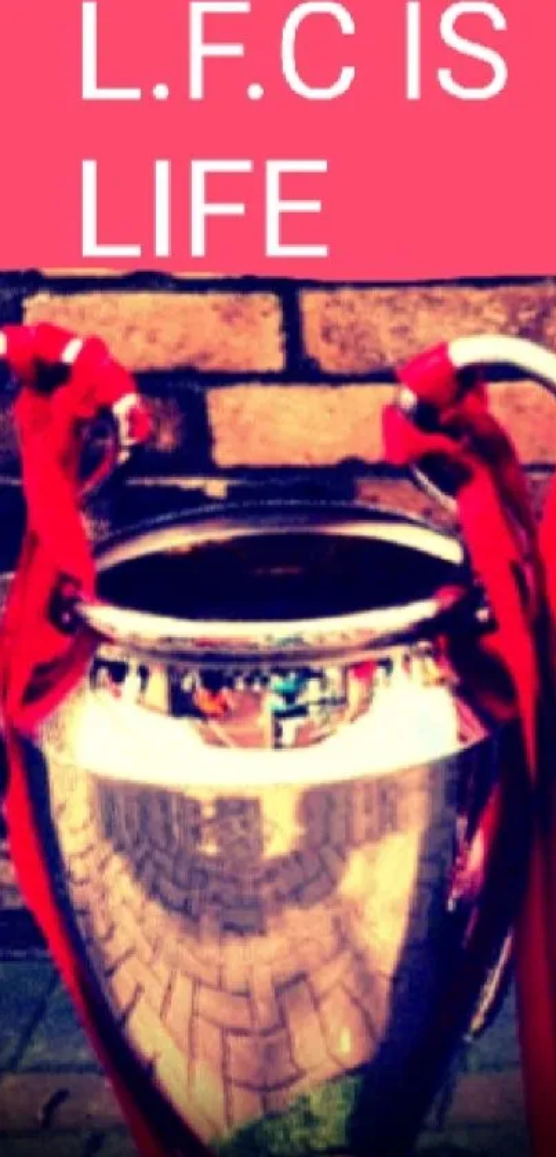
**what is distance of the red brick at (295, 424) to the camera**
Approximately 1.93 m.

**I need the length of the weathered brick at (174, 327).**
Approximately 0.21 m.

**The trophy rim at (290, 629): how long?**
Approximately 0.27 m.

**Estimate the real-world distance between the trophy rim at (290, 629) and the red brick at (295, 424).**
Approximately 0.37 m.

